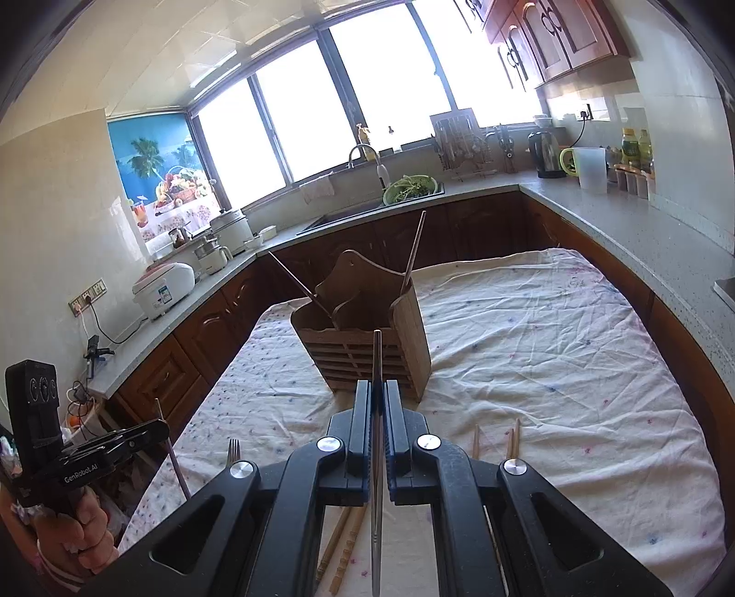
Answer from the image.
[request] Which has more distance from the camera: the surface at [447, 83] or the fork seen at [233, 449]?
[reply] surface at [447, 83]
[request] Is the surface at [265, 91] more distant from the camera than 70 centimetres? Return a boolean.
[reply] true
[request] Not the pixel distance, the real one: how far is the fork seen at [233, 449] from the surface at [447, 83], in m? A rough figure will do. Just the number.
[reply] 2.12
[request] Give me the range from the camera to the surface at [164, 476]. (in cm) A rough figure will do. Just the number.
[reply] 33
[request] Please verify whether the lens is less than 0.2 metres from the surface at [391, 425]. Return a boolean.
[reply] true
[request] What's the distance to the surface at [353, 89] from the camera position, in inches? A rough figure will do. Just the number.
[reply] 59
